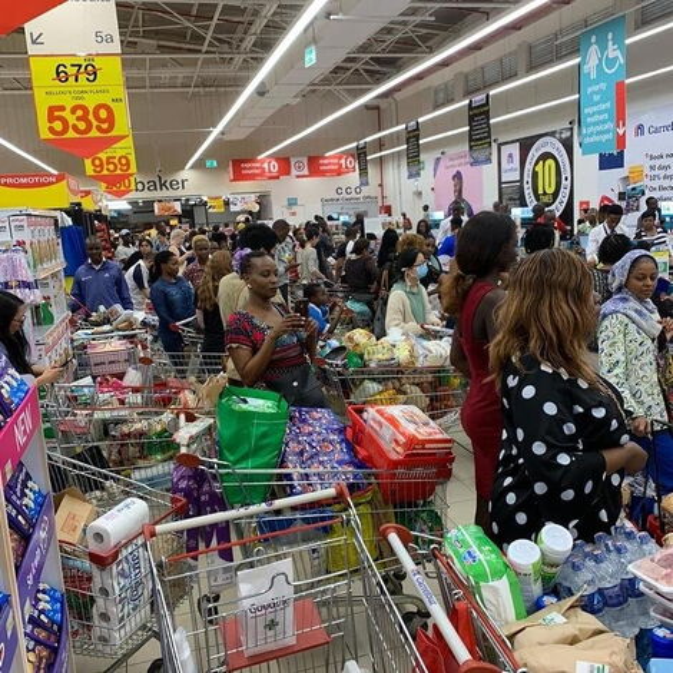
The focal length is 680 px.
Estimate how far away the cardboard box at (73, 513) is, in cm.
256.6
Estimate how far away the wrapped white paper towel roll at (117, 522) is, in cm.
234.2
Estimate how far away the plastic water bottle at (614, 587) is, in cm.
163.6
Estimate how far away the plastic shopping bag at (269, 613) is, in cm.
199.3
